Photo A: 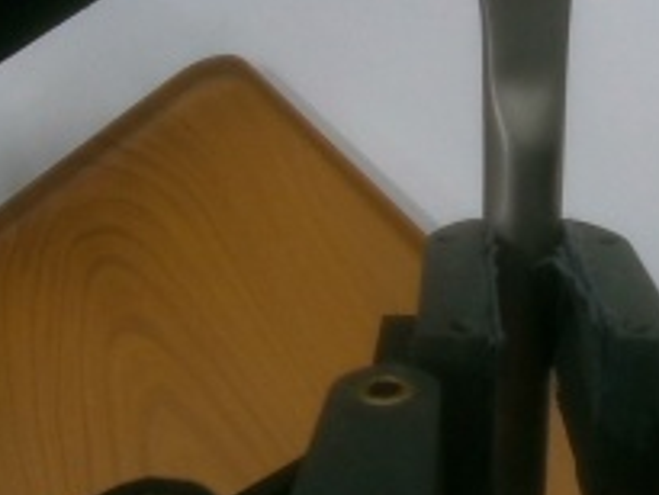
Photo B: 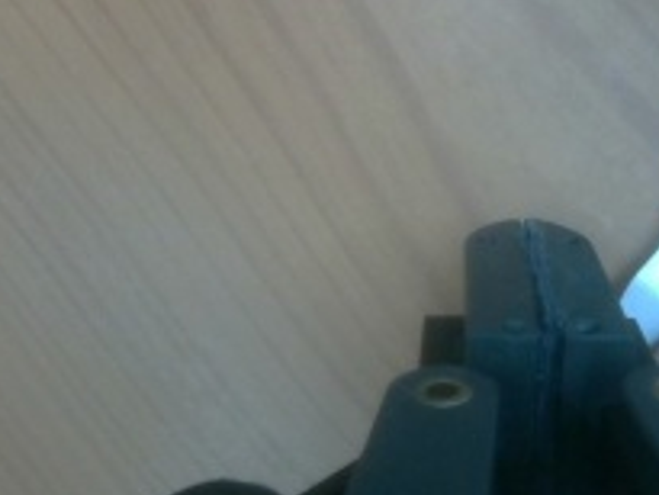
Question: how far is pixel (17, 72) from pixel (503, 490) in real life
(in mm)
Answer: 111

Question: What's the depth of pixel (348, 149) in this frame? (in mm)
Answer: 122

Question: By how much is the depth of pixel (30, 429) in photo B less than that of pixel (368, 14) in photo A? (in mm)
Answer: 260

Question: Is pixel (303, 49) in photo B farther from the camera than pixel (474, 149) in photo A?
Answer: no

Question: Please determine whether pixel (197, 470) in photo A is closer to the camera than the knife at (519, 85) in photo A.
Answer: no

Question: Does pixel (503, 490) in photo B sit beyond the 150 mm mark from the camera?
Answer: no

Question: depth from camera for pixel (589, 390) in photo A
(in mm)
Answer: 72

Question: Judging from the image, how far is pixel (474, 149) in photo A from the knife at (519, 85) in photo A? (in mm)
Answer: 227

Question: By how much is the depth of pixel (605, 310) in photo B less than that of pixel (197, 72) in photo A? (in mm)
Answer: 335

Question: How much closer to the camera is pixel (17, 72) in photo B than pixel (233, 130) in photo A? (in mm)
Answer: 242

